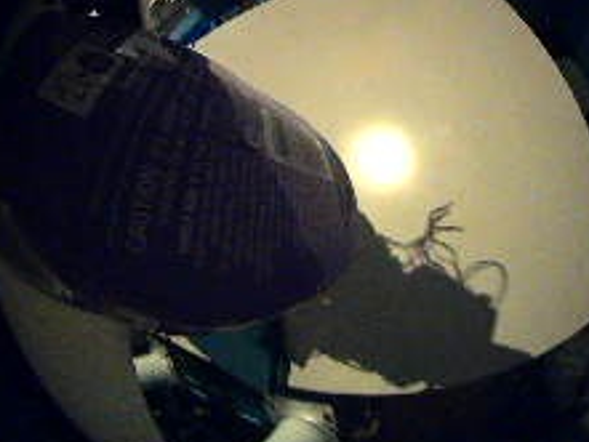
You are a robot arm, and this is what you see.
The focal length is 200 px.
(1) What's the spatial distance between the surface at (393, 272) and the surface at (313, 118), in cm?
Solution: 23.0cm
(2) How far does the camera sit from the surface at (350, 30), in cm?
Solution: 23.5cm
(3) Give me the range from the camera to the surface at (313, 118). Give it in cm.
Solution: 25.8cm
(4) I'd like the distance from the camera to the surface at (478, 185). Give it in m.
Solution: 0.160m
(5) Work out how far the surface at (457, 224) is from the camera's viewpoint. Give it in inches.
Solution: 6.8in
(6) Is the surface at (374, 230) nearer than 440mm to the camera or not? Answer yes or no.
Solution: yes
